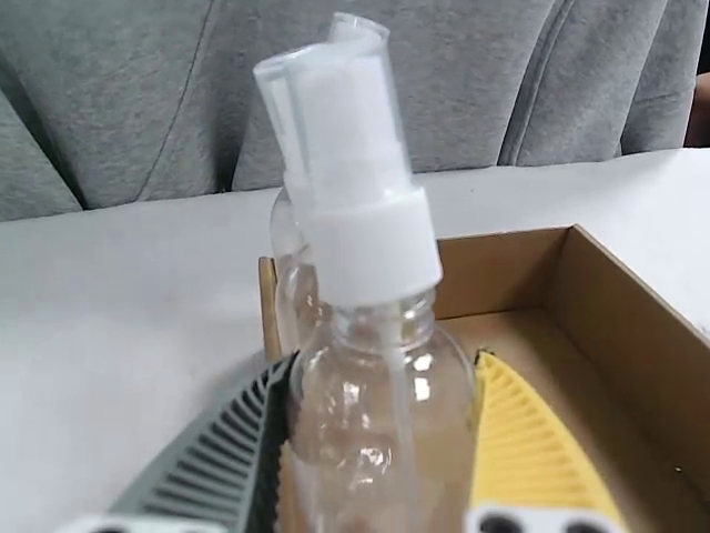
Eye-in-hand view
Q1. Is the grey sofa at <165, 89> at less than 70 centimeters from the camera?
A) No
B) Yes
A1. B)

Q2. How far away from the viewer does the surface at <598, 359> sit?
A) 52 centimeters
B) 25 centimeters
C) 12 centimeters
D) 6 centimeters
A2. B)

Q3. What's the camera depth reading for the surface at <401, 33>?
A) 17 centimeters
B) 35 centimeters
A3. B)

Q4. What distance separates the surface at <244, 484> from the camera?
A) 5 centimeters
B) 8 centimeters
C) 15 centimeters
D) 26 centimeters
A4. B)

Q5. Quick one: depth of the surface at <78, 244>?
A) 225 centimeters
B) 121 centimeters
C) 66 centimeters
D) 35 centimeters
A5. D)

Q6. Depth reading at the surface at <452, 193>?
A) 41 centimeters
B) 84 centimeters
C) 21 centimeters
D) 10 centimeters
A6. A)

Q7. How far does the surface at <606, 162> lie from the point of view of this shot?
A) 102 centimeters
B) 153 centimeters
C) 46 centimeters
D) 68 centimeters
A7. C)

